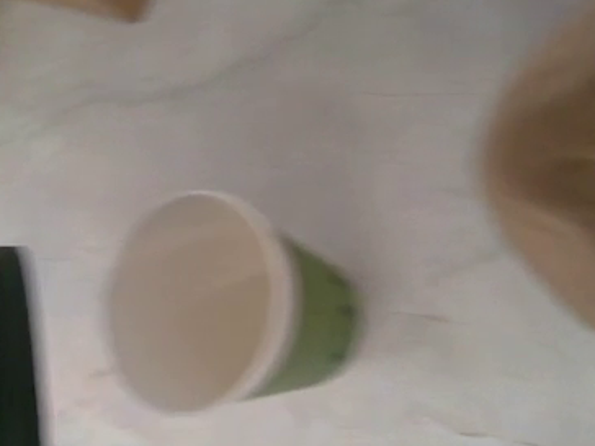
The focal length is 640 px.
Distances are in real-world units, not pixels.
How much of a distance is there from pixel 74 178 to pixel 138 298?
0.708 feet

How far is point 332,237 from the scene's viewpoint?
13.62 inches

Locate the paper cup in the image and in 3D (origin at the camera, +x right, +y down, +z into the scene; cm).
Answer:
[210,304], at (-4.1, 3.8, 29.5)

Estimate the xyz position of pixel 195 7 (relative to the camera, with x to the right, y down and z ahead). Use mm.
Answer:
(-69, -144, 432)

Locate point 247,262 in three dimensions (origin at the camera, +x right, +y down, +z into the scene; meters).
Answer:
(-0.024, 0.019, 0.308)

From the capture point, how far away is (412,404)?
1.007 ft

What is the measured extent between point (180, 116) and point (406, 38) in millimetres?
152

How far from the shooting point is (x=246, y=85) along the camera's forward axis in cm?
39.7

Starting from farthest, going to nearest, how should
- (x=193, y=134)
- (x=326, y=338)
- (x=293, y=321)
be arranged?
1. (x=193, y=134)
2. (x=326, y=338)
3. (x=293, y=321)

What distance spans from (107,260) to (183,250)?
0.160 m

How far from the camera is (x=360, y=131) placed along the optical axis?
1.155 ft

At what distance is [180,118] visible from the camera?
41.8 centimetres

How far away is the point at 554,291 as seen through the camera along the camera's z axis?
7.87 inches

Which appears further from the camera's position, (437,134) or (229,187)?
(229,187)

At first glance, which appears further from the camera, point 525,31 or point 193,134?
point 193,134

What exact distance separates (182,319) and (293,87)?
0.163 metres

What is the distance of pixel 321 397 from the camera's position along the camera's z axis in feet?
1.081

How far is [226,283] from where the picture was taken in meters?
0.305
